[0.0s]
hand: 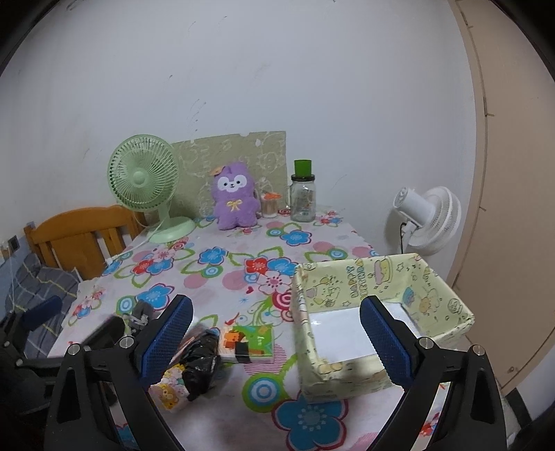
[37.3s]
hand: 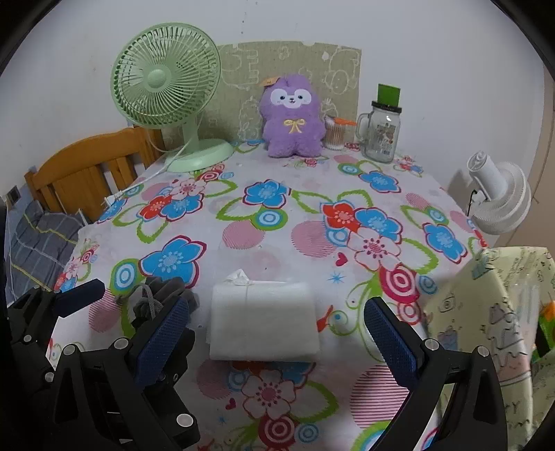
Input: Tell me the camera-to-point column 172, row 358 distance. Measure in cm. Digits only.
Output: 9.2
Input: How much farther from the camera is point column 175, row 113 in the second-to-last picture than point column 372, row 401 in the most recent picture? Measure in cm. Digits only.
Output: 46.9
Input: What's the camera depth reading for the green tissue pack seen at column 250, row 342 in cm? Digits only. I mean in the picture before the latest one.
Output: 25.4
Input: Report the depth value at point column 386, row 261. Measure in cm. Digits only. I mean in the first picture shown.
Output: 27.9
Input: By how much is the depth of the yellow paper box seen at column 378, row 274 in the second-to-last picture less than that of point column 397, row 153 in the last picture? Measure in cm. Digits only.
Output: 21.5
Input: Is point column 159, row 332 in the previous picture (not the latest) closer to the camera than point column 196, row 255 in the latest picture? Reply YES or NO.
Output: YES
